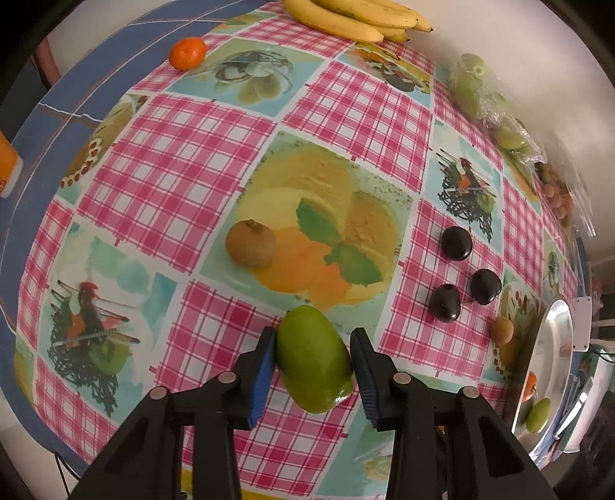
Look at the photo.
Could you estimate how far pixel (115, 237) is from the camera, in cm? Approx. 11.3 cm
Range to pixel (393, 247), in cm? Approx. 15.5 cm
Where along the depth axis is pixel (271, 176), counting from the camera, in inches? Approx. 5.6 in
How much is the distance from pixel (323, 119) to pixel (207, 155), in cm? Approx. 9.3 cm
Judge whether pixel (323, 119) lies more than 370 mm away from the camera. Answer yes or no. No
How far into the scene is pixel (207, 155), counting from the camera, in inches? Approx. 5.3 in
